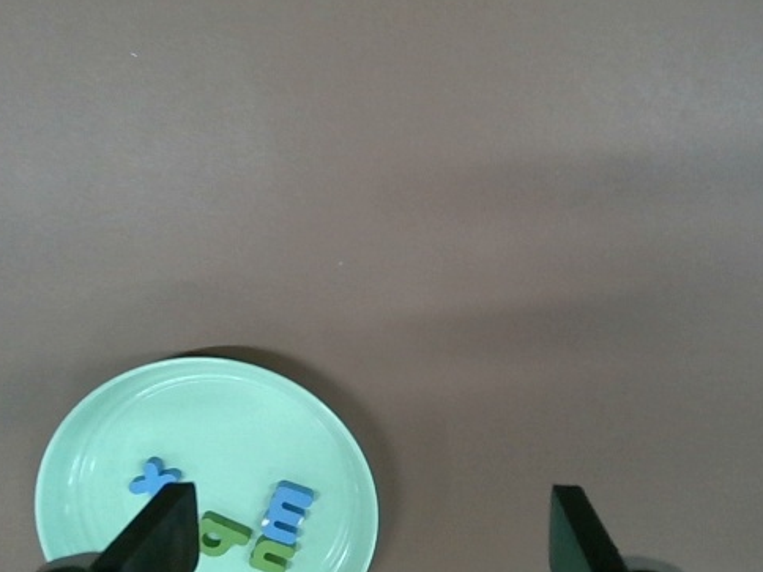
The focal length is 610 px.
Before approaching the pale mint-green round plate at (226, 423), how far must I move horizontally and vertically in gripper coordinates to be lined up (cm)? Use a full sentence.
Aligning the claw with the pale mint-green round plate at (226, 423) in the end effector's frame takes 10.3 cm to the left and 3.7 cm down.
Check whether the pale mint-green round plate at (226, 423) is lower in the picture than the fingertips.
No.
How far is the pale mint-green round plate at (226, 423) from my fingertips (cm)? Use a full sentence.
From the end effector fingertips to the pale mint-green round plate at (226, 423) it is 23.1 cm.
